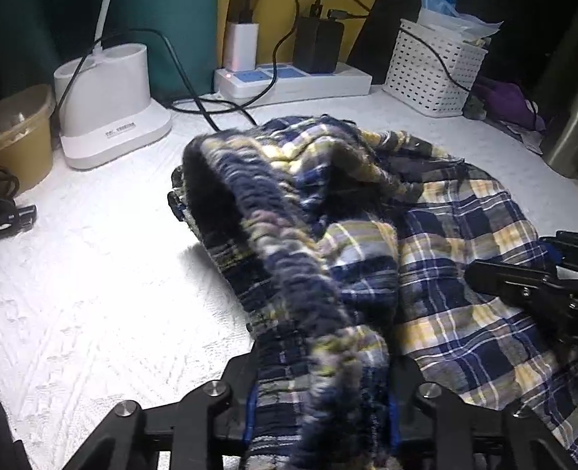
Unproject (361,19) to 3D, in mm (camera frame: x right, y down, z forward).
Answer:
(83, -284, 317)

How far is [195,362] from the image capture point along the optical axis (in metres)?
0.121

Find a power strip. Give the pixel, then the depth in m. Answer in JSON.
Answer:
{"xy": [292, 81], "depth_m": 0.300}

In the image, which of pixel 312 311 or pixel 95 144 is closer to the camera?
pixel 312 311

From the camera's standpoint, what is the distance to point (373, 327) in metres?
0.088

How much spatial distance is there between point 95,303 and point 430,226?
18.3 centimetres

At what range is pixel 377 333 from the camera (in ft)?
0.283

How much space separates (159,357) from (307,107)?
0.919 ft

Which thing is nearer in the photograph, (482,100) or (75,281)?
(75,281)

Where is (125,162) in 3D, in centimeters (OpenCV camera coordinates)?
(-13.0, -5.8, 21.2)

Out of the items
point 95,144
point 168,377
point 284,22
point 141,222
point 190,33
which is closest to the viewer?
point 168,377

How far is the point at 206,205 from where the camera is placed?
0.108 metres

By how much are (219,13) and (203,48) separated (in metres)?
0.041

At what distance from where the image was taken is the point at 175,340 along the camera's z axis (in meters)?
0.127

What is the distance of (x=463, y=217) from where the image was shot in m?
0.171

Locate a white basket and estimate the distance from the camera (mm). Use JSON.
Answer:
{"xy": [440, 71], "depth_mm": 301}

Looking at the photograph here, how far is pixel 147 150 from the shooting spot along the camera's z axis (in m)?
0.225

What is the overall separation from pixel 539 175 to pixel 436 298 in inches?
13.35

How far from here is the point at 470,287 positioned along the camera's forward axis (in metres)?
0.147

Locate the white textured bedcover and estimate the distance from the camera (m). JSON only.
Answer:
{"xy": [79, 299], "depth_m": 0.131}
